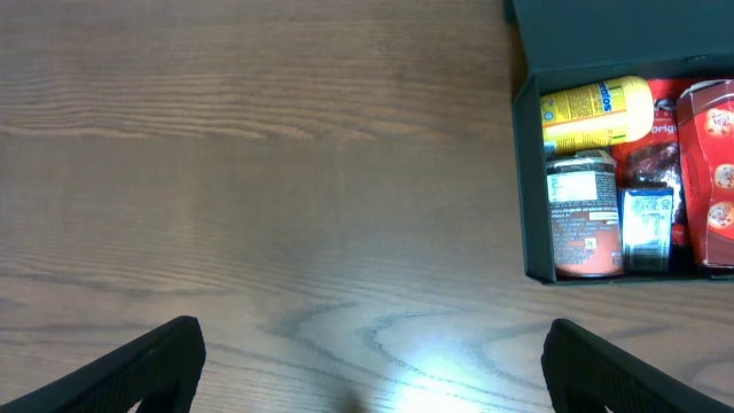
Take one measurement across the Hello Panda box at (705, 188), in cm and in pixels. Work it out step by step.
Real size ≈ 14.5 cm
Edge pixels: (705, 82), (705, 265)
Apparent size = 265 - 82 = 183 px
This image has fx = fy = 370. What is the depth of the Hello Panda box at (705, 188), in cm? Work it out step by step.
Distance from the camera = focal length × real size / apparent size = 370 × 14.5 / 183 = 29.3 cm
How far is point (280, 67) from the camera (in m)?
0.446
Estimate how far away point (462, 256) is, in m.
0.393
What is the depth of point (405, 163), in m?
0.411
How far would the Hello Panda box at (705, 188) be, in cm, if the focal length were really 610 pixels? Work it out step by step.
Distance from the camera = focal length × real size / apparent size = 610 × 14.5 / 183 = 48.3 cm
